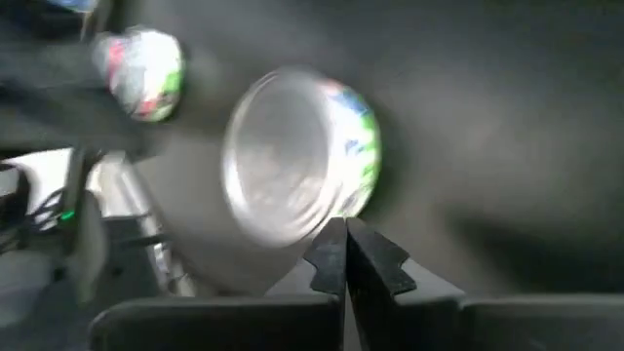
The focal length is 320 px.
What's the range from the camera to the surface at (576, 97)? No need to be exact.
Approx. 109 mm
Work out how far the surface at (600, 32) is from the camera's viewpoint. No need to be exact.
Approx. 105 mm
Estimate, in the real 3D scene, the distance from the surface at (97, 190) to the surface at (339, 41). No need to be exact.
Approx. 457 mm
